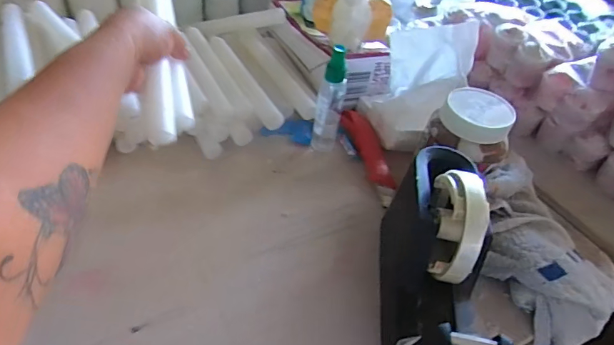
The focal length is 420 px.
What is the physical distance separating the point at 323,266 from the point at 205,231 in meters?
0.122

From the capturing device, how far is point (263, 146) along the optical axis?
0.509m

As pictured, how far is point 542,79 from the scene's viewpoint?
1.802 ft

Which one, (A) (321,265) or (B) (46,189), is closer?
(B) (46,189)

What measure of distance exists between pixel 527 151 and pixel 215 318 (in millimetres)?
449

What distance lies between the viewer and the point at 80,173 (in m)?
0.228

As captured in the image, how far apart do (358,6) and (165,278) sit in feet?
1.353

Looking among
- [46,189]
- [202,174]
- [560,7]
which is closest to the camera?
[46,189]

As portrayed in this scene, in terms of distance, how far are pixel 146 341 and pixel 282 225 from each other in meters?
0.165

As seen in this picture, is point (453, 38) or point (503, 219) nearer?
point (503, 219)

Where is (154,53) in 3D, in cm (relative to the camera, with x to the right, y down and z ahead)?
(-12.6, -9.8, 32.6)

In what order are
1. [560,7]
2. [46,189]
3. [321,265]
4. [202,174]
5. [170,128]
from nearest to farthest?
[46,189] < [170,128] < [321,265] < [202,174] < [560,7]

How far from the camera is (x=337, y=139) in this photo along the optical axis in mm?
521

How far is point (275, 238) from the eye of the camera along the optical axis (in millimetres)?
420

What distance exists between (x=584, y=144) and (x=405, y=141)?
21.6cm

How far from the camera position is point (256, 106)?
0.474 m

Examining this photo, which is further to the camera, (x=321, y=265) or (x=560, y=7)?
(x=560, y=7)

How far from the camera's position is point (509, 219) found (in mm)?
431

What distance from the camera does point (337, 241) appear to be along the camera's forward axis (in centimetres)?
42.4

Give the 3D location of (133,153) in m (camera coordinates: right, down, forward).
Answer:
(-0.205, -0.023, 0.469)

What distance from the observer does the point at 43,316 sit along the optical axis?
0.319 m

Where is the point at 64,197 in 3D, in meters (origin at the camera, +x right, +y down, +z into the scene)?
(-0.132, 0.014, 0.213)

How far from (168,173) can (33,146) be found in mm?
252
